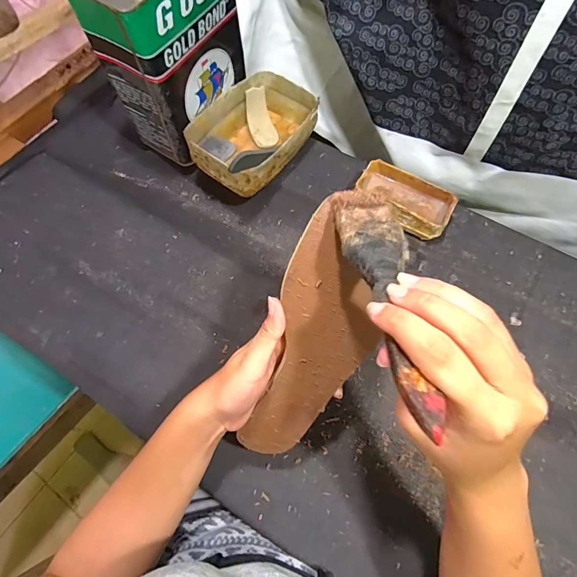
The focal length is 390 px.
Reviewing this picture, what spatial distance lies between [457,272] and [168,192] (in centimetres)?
43.1

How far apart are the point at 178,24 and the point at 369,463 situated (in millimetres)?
511

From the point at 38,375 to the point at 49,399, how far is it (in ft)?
0.157

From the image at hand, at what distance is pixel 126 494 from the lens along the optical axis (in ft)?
1.063

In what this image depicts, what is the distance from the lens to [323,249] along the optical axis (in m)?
0.273

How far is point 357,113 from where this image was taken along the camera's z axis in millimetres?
764

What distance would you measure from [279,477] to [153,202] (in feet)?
1.304

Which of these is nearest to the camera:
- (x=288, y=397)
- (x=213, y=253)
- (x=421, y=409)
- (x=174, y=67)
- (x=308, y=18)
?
(x=421, y=409)

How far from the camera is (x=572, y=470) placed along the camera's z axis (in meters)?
0.410

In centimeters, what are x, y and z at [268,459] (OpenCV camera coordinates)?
(-2.1, 17.4, 41.6)

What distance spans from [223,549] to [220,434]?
5.24 inches

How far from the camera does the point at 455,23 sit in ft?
1.586

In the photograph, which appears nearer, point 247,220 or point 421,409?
point 421,409

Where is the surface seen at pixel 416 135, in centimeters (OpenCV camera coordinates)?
(22.1, -26.5, 64.9)

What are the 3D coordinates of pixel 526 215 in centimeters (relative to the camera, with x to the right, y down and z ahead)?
(43.9, -13.7, 70.2)

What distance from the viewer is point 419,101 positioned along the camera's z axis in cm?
60.5

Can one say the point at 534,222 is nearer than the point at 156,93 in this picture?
No

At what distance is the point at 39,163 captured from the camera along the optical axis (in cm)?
57.0

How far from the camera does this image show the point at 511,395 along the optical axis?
0.181m

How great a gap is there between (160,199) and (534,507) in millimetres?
582

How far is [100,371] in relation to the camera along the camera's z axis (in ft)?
1.478

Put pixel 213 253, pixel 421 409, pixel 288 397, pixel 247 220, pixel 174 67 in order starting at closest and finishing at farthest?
pixel 421 409 → pixel 288 397 → pixel 174 67 → pixel 213 253 → pixel 247 220

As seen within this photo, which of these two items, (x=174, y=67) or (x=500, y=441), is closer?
(x=500, y=441)
